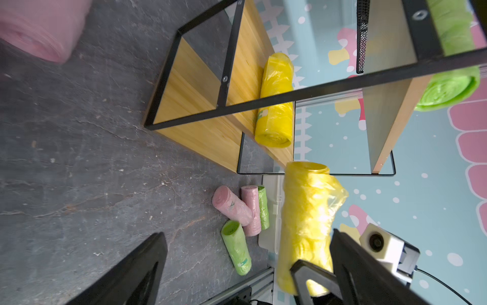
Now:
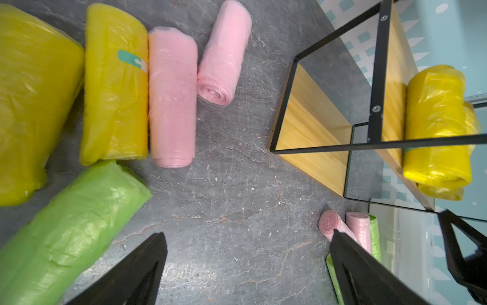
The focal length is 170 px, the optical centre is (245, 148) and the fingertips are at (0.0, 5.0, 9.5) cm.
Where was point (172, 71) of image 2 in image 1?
out of view
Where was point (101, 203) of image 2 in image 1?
out of view
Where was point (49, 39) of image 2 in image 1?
out of view
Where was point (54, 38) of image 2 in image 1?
out of view
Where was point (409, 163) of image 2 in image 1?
[256, 129]
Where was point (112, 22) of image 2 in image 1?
out of view
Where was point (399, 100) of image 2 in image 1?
[254, 78]
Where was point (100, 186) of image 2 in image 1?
out of view
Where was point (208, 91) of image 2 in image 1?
[19, 36]
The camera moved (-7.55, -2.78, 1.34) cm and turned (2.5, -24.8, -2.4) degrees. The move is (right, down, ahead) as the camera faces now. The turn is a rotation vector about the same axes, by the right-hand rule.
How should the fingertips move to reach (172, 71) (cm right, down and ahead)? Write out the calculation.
In image 1: out of view, so can't triangulate
Depth by eye: about 18.3 cm
Right of the camera: about -7.9 cm
Down from the camera: about -7.7 cm
From the fingertips = (right, down, depth) - fingertips = (-7.9, -7.7, 18.3) - (0.0, 5.0, 9.5) = (-7.9, -12.7, 8.8) cm
Would the fingertips close on that exact spot? no
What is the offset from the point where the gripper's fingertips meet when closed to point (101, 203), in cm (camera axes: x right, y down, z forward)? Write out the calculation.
In image 1: out of view, so can't triangulate
Depth by eye: about 14.1 cm
Right of the camera: about -12.0 cm
Down from the camera: about 4.3 cm
From the fingertips = (right, down, depth) - fingertips = (-12.0, 4.3, 14.1) - (0.0, 5.0, 9.5) = (-12.0, -0.7, 4.6) cm
Would the fingertips close on that exact spot? no
